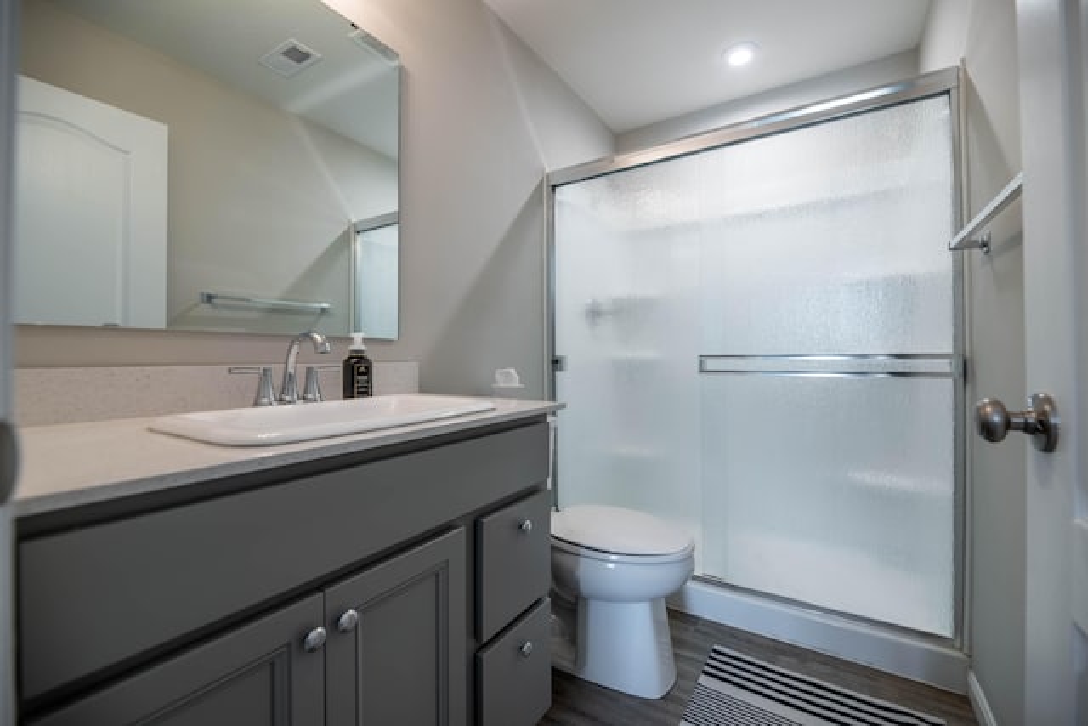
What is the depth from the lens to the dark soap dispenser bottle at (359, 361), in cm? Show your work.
Opposite edges: (358, 332), (357, 398)
Physical size across the view ≈ 17.6 cm
Apparent size = √((358 - 357)² + (398 - 332)²) = 66 px
Focal length ≈ 450 px
Distance from the camera = focal length · physical size / apparent size = 450 · 17.6 / 66 = 120.0 cm
